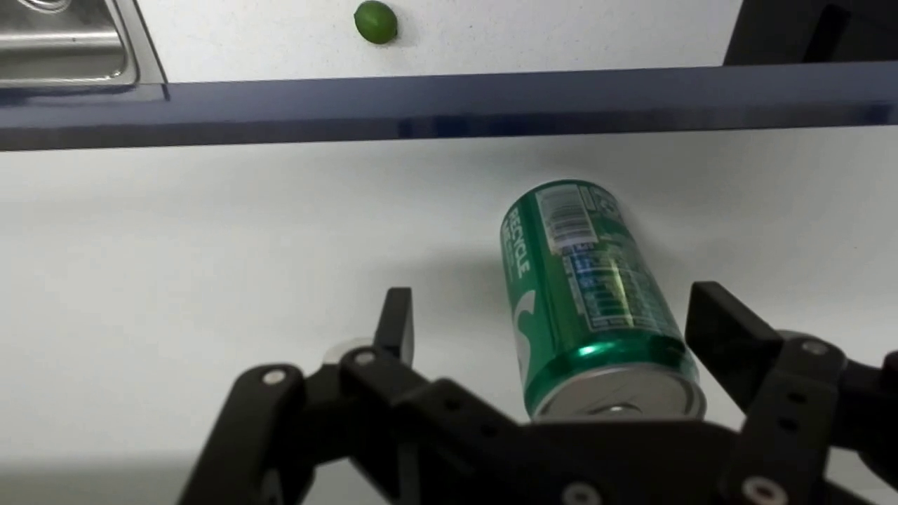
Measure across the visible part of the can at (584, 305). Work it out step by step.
Real size ≈ 5.4 cm
Opposite edges: (511, 317), (662, 294)
Size in pixels = sqrt((662 - 511)^2 + (317 - 294)^2) = 153 px
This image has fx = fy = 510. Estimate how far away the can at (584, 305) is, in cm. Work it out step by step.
Depth = focal length * real size / size in pixels = 510 * 5.4 / 153 = 18.0 cm
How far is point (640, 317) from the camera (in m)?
0.167
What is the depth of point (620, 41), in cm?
82.7
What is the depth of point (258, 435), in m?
0.088
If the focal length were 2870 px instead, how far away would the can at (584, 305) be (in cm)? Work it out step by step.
Depth = focal length * real size / size in pixels = 2870 * 5.4 / 153 = 101.3 cm
